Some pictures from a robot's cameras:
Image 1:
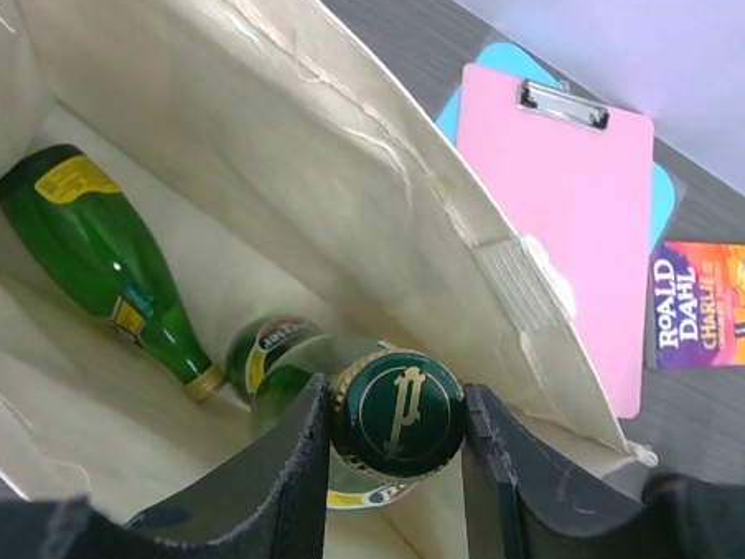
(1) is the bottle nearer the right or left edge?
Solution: Left.
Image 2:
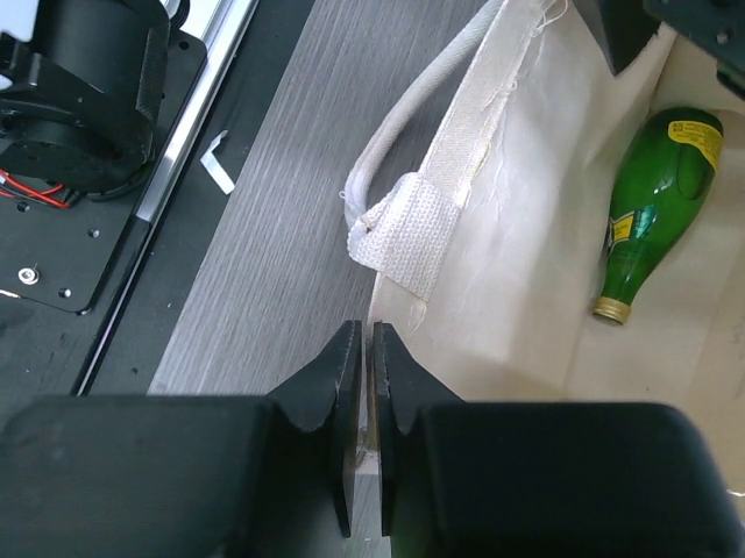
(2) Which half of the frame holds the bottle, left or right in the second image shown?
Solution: Right.
